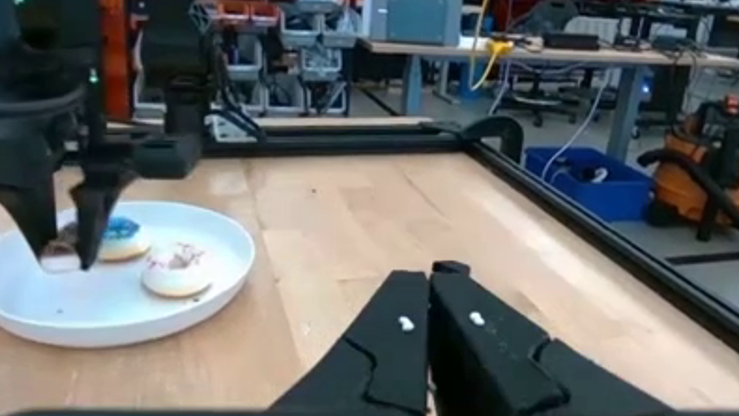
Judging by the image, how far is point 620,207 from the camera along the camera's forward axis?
2794mm

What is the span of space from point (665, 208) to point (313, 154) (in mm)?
2546

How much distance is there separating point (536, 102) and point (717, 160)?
1.423 metres

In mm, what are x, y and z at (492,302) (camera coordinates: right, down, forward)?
(18, 13, 88)

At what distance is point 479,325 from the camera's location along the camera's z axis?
80 millimetres

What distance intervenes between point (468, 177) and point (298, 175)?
207 mm

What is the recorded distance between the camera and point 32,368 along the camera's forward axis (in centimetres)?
36.2

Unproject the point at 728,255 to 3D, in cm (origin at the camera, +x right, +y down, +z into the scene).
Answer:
(152.4, 20.0, 256.4)

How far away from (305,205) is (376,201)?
7.8cm

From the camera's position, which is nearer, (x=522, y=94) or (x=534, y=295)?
(x=534, y=295)

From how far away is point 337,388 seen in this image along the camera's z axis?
0.207 ft

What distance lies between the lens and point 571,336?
0.434 metres

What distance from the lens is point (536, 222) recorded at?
2.065 ft

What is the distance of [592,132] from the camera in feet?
11.989

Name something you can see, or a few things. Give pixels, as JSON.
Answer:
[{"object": "blue donut", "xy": [120, 233]}]

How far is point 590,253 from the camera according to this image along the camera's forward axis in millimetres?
566

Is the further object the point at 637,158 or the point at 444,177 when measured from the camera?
the point at 637,158
